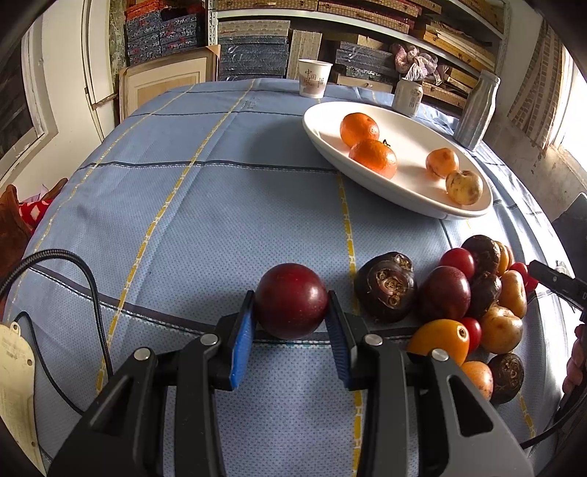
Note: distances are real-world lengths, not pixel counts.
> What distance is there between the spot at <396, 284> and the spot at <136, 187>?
About 24.4 centimeters
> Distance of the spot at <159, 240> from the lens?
About 15.4 centimeters
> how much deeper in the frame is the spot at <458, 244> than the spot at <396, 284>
About 5.4 centimeters
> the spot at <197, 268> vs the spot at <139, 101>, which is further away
The spot at <139, 101>
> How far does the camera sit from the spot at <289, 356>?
About 11.3 centimeters
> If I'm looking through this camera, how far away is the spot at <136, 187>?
About 18.7 centimeters
